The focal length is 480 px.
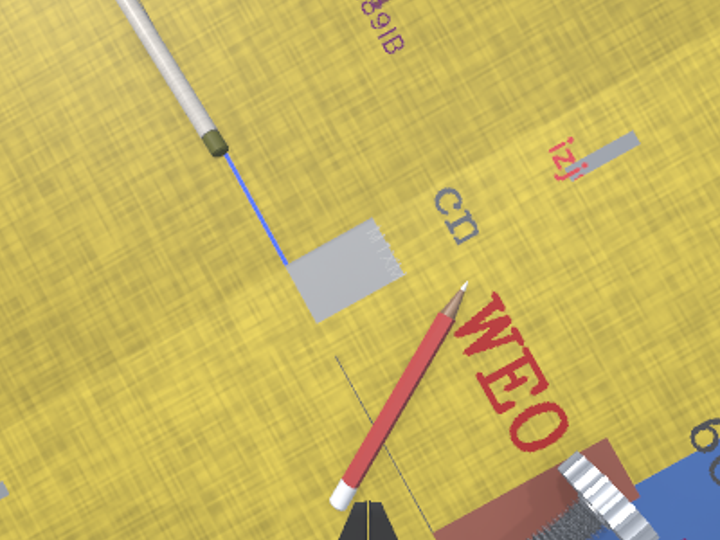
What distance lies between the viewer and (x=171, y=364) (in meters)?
0.262

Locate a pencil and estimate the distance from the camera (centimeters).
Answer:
[396, 402], 24.9 centimeters

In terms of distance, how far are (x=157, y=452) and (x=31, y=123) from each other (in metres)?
0.196

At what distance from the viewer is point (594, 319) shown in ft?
0.842

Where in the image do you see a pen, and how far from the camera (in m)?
(168,69), 0.257 m

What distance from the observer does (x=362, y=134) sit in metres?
0.263

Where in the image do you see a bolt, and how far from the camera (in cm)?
[584,522], 22.4 cm

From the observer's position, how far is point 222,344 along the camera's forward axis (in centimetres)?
26.2

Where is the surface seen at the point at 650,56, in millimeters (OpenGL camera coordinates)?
(158, 116, -260)

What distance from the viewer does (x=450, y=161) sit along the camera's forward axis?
0.858ft

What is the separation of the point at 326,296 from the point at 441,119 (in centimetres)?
11.5

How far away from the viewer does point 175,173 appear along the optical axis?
0.265 m

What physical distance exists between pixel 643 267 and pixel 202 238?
240 millimetres

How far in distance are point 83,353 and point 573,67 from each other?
1.019 ft

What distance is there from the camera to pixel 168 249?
10.40 inches

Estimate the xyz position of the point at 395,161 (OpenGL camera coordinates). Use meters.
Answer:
(0.019, 0.060, -0.262)

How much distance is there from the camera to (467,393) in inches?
10.14
